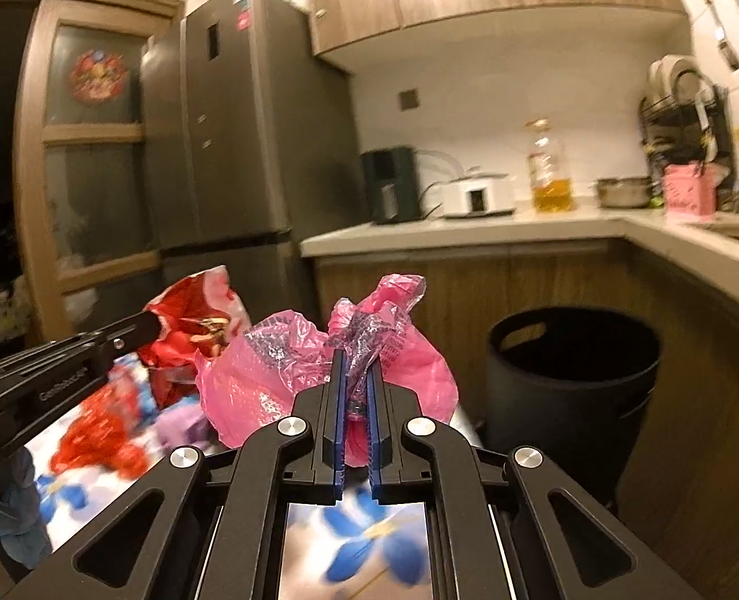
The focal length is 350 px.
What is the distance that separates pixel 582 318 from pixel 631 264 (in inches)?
19.17

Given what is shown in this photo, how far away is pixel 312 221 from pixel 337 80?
0.702 meters

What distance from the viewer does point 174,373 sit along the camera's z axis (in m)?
0.173

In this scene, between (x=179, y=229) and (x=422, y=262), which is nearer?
(x=422, y=262)

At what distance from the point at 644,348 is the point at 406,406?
403mm

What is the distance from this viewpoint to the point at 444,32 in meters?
0.975

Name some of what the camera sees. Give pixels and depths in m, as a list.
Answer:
- counter [472, 230]: 0.883 m
- pink plastic bag [268, 374]: 0.133 m
- red bag [194, 323]: 0.178 m
- black trash bin [575, 367]: 0.444 m

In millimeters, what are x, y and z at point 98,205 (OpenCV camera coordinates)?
(-1138, -377, 1087)

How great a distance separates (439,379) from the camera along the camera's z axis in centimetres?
13.4

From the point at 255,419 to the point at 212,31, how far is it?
1.320 meters

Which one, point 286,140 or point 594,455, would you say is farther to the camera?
point 286,140

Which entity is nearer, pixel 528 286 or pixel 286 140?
pixel 528 286

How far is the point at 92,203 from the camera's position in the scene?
1.058 m

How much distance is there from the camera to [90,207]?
1.045 metres

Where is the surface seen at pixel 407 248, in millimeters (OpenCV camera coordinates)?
(109, -146, 969)

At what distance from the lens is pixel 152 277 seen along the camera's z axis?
134.2 cm

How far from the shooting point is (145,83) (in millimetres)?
1054

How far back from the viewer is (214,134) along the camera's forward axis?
0.970m
